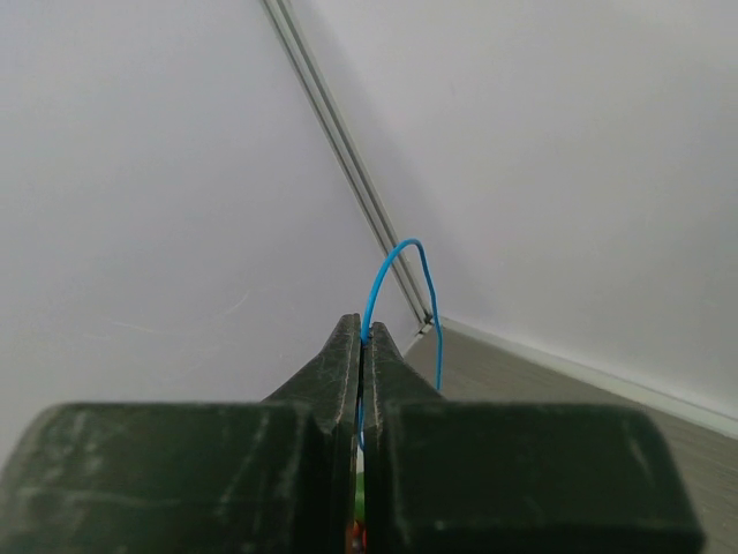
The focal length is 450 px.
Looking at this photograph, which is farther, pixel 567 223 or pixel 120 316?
pixel 120 316

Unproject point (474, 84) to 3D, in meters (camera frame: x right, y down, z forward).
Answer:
(0.125, -0.232, 0.543)

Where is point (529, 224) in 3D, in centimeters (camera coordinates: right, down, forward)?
(22.3, -7.3, 63.0)

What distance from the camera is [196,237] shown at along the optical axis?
68.3 cm

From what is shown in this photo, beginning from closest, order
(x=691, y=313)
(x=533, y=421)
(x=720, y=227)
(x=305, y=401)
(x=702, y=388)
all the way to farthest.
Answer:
(x=533, y=421)
(x=305, y=401)
(x=720, y=227)
(x=691, y=313)
(x=702, y=388)

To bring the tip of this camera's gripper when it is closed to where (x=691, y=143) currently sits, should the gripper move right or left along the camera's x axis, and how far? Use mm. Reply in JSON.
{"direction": "right", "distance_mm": 303}

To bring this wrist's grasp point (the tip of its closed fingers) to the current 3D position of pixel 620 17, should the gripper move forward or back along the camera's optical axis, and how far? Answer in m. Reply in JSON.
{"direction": "forward", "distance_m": 0.244}

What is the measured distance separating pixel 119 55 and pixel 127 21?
0.147 ft

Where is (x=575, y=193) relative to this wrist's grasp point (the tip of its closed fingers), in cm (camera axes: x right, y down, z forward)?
(25.1, -11.9, 39.4)

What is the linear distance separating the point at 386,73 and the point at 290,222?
28.9cm

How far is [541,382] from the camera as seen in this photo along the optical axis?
29.20 inches

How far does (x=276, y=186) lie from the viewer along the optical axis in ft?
2.451

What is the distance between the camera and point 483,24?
1.596 feet

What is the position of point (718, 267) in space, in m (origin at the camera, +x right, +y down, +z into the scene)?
(0.371, -0.010, 0.476)

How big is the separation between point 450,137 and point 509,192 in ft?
0.365

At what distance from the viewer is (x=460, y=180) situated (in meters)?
0.671

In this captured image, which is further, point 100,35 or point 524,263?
point 524,263

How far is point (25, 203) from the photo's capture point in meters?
0.546

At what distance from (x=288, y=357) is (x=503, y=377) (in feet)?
1.263

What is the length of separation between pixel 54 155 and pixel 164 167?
12.9cm

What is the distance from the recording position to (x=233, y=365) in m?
0.766

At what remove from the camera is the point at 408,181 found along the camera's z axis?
762 mm

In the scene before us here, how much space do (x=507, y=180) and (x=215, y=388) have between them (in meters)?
0.566

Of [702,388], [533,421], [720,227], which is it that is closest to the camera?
[533,421]

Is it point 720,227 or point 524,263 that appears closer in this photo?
point 720,227

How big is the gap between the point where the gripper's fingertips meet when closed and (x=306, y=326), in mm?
705

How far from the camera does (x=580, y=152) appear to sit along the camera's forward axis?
503 mm
